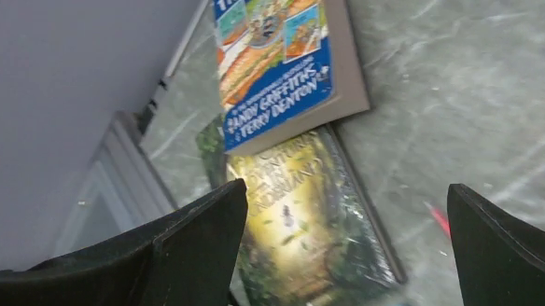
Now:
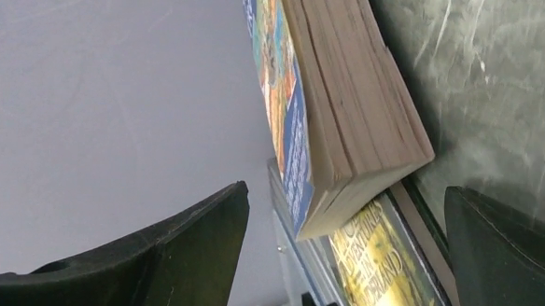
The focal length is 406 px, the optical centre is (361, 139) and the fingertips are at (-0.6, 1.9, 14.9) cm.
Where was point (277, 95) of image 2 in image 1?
[264, 53]
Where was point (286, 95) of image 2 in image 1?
[286, 55]
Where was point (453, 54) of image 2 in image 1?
[391, 68]
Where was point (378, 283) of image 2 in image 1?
[285, 186]
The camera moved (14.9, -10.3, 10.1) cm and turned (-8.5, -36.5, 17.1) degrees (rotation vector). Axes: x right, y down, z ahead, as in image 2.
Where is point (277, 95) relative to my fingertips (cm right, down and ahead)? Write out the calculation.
Same point in image 1: (264, 53)
Lens distortion: small
With the camera's turn undone = (264, 53) rotated by (8.5, 36.5, -17.1) degrees = (497, -24)
Disparity in x = 497 − 277 = 220 px
Pixels from centre = 497 − 361 = 136 px
Depth = (focal length × move right − pixels from centre × move ahead) ÷ disparity = (406 × 14.9 − 136 × 10.1) ÷ 220 = (6049.4 − 1373.6) ÷ 220 = 4675.8 ÷ 220 = 21.3 cm
Right of the camera = (x − centre x) × depth ÷ focal length = (277 − 361) × 21.3 ÷ 406 = -4.4 cm
Down from the camera = (y − centre y) × depth ÷ focal length = (95 − 139) × 21.3 ÷ 406 = -2.3 cm
Offset = (right, down, depth) − fingertips = (-4.4, -2.3, 21.3) − (-0.6, 1.9, 14.9) = (-3.8, -4.2, 6.4) cm
If I closed now, would that point be between the fingertips? no
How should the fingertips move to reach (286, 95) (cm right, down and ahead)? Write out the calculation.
Same point in image 1: (286, 55)
Lens distortion: small
With the camera's turn undone = (286, 55) rotated by (8.5, 36.5, -17.1) degrees = (522, -33)
Disparity in x = 522 − 286 = 236 px
Pixels from centre = 522 − 361 = 161 px
Depth = (focal length × move right − pixels from centre × move ahead) ÷ disparity = (406 × 14.9 − 161 × 10.1) ÷ 236 = (6049.4 − 1626.1) ÷ 236 = 4423.3 ÷ 236 = 18.7 cm
Right of the camera = (x − centre x) × depth ÷ focal length = (286 − 361) × 18.7 ÷ 406 = -3.5 cm
Down from the camera = (y − centre y) × depth ÷ focal length = (95 − 139) × 18.7 ÷ 406 = -2.0 cm
Offset = (right, down, depth) − fingertips = (-3.5, -2.0, 18.7) − (-0.6, 1.9, 14.9) = (-2.9, -3.9, 3.8) cm
If I closed now, would that point be between the fingertips? no
